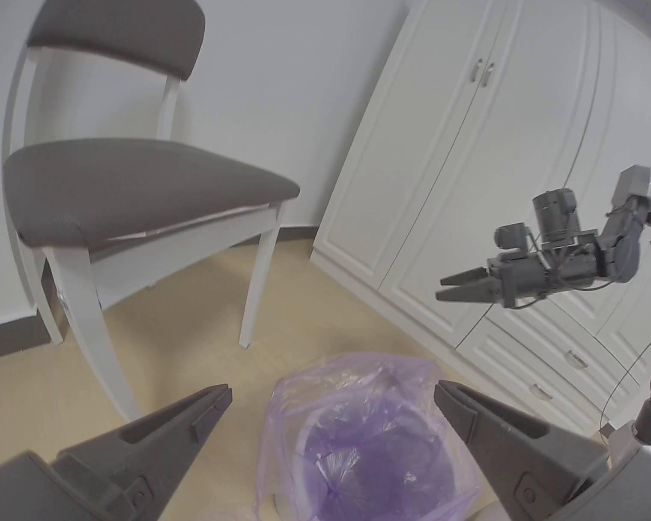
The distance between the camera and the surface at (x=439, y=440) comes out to 0.23 m.
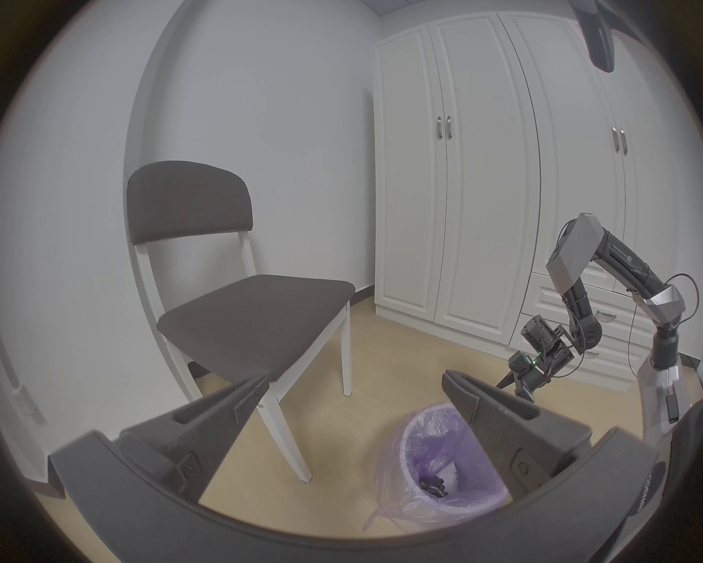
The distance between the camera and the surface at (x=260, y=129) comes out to 0.64 m.
